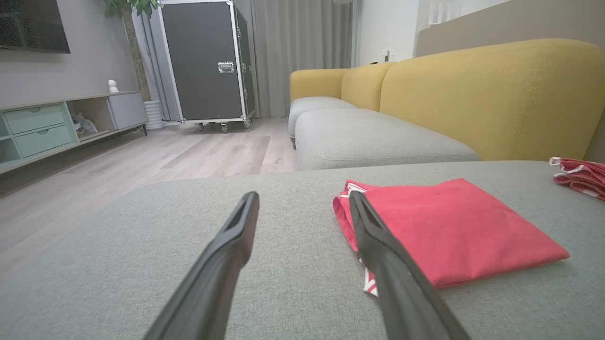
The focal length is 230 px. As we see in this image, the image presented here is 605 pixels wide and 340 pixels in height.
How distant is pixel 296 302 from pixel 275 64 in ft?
12.119

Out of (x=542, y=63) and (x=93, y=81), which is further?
(x=93, y=81)

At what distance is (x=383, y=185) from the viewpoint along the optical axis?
1.287ft

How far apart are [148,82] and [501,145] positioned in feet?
12.212

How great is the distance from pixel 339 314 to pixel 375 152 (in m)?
0.581

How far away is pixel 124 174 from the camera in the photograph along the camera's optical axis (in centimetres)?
154.3

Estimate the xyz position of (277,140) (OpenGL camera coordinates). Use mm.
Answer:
(-239, 379, -2237)

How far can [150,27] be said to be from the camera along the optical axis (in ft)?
9.848

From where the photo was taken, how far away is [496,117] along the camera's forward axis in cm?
71.1

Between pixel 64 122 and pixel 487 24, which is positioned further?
pixel 64 122

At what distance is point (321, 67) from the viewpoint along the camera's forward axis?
11.334 feet

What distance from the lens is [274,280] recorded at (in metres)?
0.224

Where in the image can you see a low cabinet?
(47, 127)

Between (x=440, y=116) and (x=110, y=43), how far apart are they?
3387 millimetres

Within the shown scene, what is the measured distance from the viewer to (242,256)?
8.0 cm

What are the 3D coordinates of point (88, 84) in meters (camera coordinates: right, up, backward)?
(-2.106, 0.941, -2.179)

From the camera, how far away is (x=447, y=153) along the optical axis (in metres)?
0.712

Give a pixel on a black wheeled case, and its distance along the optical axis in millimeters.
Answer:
(203, 61), 2329 millimeters
